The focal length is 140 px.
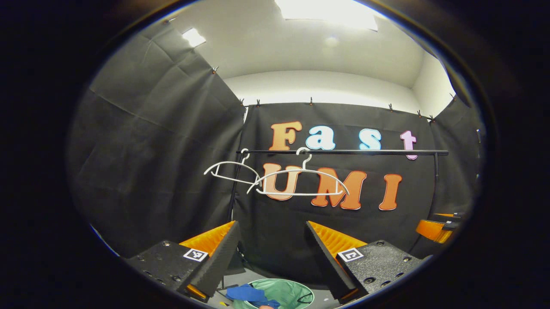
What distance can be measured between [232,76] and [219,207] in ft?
9.159

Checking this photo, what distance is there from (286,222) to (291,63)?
2580 millimetres

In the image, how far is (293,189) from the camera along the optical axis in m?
0.943

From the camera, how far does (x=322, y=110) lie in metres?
1.088

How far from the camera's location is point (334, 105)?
106.3cm

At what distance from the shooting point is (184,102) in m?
0.639

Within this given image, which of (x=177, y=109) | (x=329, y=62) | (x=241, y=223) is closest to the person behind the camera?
(x=177, y=109)

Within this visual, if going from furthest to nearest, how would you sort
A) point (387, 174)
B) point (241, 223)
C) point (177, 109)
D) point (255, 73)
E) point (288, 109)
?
point (255, 73), point (288, 109), point (241, 223), point (387, 174), point (177, 109)

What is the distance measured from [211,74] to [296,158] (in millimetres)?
999

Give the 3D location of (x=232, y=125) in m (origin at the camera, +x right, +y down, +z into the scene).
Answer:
(-0.386, -0.318, 1.189)

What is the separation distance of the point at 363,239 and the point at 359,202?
1.109 ft

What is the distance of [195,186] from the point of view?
80.2 cm

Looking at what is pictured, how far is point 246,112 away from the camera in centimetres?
141.0

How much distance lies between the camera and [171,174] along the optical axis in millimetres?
615

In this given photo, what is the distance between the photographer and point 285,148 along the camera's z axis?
1.083 m

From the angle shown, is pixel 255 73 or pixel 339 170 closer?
pixel 339 170

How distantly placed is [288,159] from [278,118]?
462 millimetres

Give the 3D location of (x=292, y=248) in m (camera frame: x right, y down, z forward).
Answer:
(0.141, 0.802, 0.813)

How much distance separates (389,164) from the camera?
0.725 meters

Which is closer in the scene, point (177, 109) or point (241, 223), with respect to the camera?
point (177, 109)

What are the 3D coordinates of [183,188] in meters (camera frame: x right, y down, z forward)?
(-0.566, 0.231, 0.696)

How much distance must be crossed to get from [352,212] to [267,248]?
73.3 centimetres

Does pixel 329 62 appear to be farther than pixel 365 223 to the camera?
Yes
